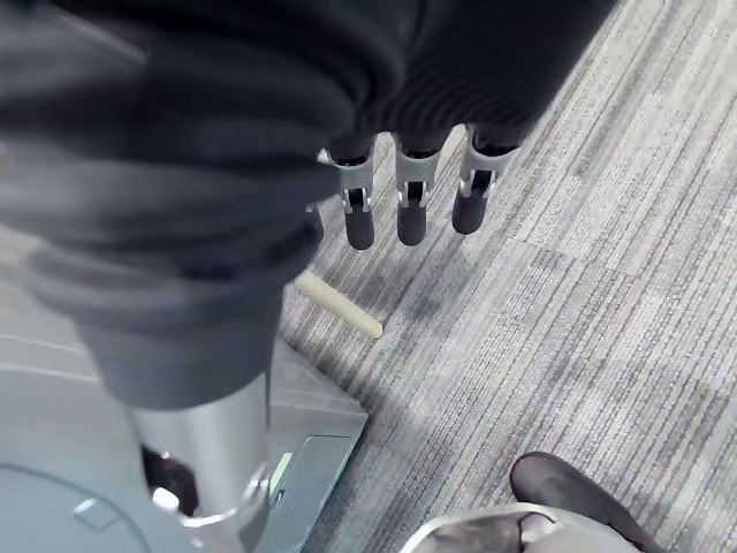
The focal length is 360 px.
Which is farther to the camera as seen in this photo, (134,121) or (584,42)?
(584,42)

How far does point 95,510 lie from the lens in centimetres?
20.2

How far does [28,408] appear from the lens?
0.537ft

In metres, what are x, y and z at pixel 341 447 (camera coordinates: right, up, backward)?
(-0.011, -0.167, -0.396)

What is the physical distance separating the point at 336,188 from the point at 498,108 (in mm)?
44

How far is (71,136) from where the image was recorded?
0.138 ft

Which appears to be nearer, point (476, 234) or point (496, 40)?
point (496, 40)

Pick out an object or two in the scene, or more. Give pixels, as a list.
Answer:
- short beige strip (336,305)

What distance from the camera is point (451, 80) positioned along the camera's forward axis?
69 mm

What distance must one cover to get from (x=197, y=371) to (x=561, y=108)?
577mm

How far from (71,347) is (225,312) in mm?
190

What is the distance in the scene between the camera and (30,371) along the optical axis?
6.32 inches

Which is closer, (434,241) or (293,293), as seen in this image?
(434,241)

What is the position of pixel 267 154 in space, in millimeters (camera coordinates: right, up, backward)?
(-12, 19, -50)

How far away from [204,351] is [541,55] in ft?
0.260

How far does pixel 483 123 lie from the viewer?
3.46 inches

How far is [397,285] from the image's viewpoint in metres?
0.497

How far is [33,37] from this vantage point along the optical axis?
0.038 meters
